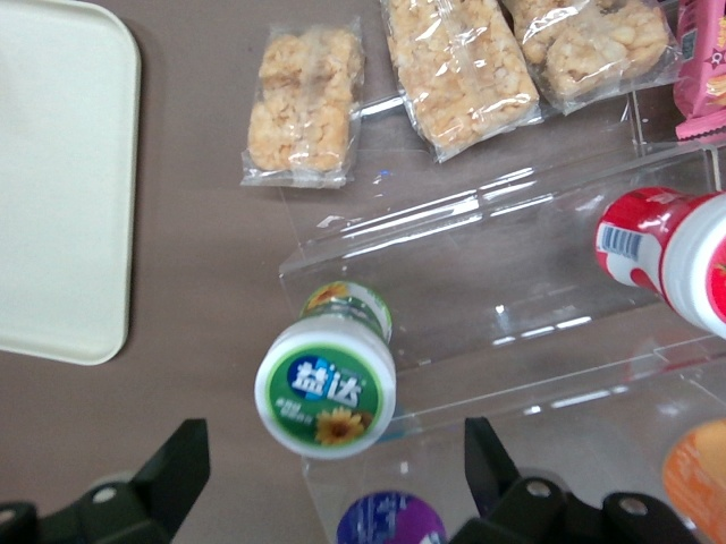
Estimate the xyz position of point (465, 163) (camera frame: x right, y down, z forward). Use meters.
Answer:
(0.068, -0.077, 0.306)

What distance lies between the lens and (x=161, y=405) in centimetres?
36.3

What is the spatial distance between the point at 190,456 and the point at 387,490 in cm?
10.6

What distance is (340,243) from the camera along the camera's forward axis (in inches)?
12.76

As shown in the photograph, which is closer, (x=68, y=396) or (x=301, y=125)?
(x=301, y=125)

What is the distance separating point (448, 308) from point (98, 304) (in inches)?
10.90

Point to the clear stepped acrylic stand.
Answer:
(533, 341)

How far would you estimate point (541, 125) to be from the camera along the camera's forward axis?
0.30 metres

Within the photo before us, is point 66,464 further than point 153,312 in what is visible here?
Yes

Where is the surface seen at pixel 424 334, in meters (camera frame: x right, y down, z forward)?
(0.044, 0.048, 0.336)

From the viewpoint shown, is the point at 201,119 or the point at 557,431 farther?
the point at 201,119

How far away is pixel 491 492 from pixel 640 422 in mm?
116

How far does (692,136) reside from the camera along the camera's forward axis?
254 mm

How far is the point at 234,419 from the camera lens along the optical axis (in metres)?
0.36

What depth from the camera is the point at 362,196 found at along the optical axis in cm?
31.7

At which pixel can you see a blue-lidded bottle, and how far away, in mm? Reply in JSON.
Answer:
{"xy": [388, 520], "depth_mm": 181}

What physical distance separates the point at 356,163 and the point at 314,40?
83mm

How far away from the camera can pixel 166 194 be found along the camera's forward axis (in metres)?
0.33

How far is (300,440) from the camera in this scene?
0.563ft
